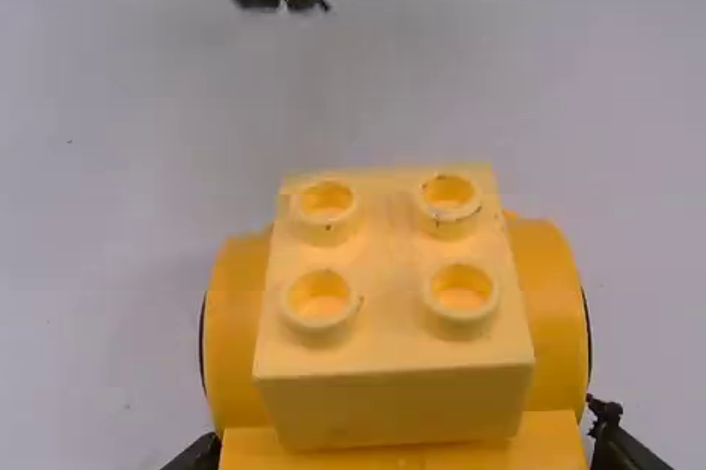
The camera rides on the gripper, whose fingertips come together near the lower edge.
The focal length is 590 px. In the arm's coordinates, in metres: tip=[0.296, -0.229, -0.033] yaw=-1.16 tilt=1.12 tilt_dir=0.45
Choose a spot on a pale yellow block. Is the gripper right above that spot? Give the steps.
Pale yellow block: pixel (392, 401)
Going straight down, the gripper lands at: (411, 461)
Offset right in the image ≈ 0.001 m
Offset up in the image ≈ -0.003 m
Image right, in the arm's axes = (cos(yaw), sin(yaw)) = (cos(-1.16), sin(-1.16)) = (0.399, -0.917)
Image up, in the arm's axes = (-sin(yaw), cos(yaw)) = (0.917, 0.399)
Move = offset right × image right + offset up × image up = 0.001 × (0.399, -0.917) + (-0.003) × (0.917, 0.399) = (-0.002, -0.002) m
Goal = tip + move = (0.296, -0.229) + (-0.002, -0.002) = (0.294, -0.231) m
Length of the move = √((-0.002)² + (-0.002)²) = 0.003 m
Lined up (within 0.02 m)? 0.003 < 0.02, so yes
